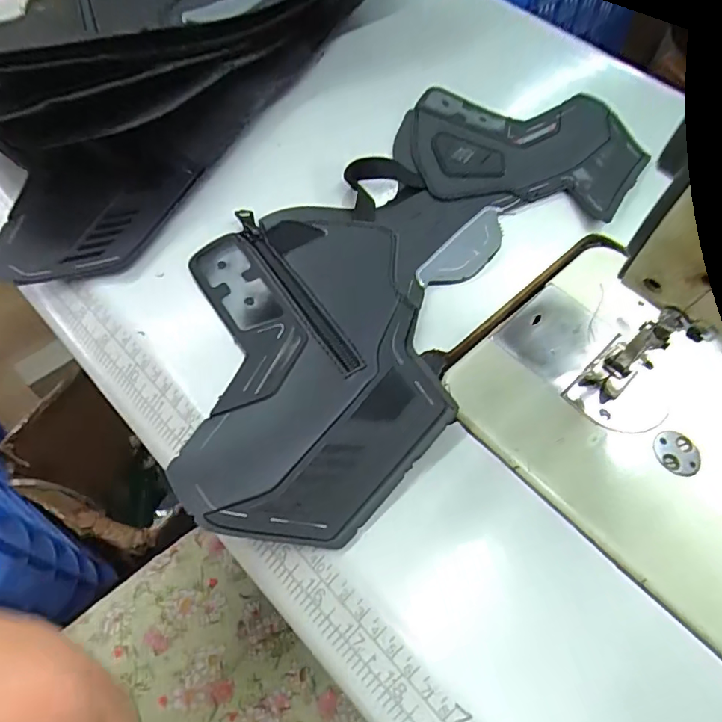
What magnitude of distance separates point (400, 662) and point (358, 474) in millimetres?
81

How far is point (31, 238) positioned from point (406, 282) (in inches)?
8.93

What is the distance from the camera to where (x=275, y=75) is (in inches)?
15.57

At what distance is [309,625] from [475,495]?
9.8 cm

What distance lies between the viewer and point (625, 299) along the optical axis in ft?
1.07

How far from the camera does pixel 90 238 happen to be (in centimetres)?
31.5

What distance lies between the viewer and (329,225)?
13.23 inches

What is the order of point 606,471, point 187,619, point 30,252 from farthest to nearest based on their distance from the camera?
point 187,619
point 30,252
point 606,471

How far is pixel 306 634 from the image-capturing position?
0.778ft

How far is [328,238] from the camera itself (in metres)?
0.33

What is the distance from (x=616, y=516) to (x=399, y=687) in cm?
12.9

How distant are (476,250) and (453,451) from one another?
0.465 ft

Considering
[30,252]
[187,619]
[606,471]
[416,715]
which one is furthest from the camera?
[187,619]

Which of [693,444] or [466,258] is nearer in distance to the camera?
[693,444]

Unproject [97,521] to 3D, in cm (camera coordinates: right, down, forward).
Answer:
(-30.0, 18.3, 59.2)

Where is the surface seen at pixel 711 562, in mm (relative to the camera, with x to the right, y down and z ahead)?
(166, 95, 246)

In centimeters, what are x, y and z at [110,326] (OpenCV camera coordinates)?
(-14.1, -2.0, 29.3)

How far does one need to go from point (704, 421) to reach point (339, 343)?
0.21 meters

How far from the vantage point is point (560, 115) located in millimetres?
432

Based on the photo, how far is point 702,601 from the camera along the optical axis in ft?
0.78

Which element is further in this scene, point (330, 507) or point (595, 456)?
point (595, 456)

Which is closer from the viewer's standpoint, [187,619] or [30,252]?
[30,252]

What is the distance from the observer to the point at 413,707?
0.22 meters
